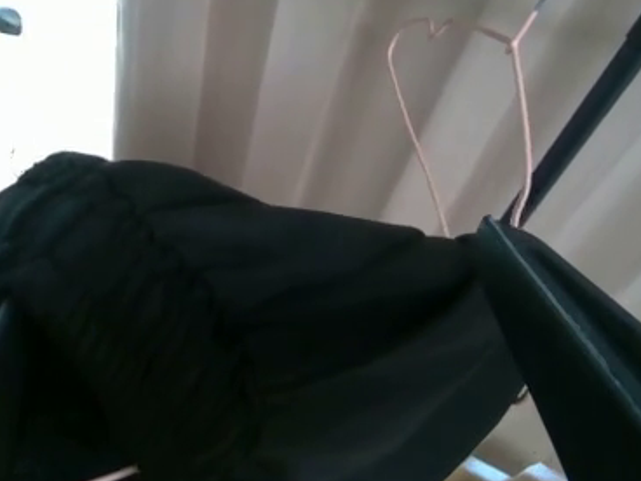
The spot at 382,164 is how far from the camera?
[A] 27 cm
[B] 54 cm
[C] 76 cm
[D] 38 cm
C
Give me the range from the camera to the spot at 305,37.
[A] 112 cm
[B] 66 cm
B
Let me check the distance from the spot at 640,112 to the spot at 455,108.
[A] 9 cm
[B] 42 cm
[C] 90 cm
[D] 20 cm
D
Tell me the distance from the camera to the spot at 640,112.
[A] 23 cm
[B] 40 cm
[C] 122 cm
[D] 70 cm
D
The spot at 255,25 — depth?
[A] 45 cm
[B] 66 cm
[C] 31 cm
B
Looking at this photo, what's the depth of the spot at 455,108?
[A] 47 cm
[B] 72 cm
B
